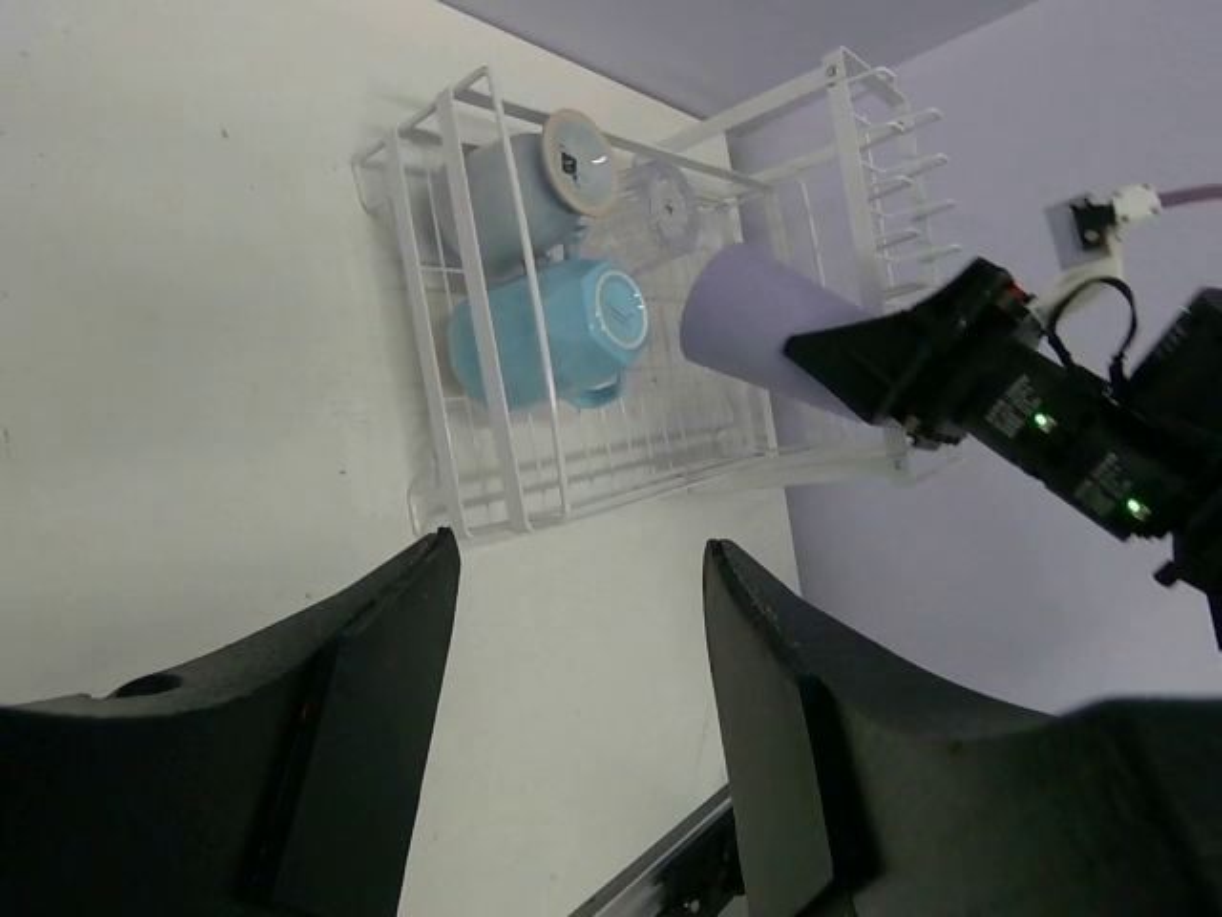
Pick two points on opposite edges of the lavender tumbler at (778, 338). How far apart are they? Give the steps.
True span: about 7.6 cm
Endpoints: (760, 385), (803, 275)
Apparent span = sqrt((803 - 760)^2 + (385 - 275)^2) = 118 px
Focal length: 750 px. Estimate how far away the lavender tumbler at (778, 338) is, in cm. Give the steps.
Distance from the camera = focal length * true span / apparent span = 750 * 7.6 / 118 = 48.3 cm
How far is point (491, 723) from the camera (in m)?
0.522
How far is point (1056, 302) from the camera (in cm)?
39.3
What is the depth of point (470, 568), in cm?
52.3
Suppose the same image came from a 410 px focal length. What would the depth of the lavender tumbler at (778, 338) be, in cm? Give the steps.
Distance from the camera = focal length * true span / apparent span = 410 * 7.6 / 118 = 26.4 cm
